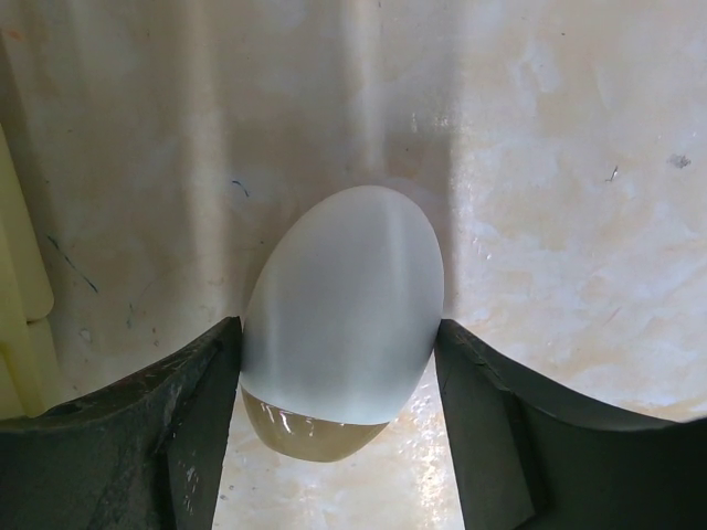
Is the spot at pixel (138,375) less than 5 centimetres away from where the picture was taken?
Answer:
nope
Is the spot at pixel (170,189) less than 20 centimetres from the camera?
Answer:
yep
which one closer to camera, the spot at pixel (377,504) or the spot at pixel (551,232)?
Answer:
spot at pixel (551,232)
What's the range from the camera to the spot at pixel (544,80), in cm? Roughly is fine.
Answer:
13
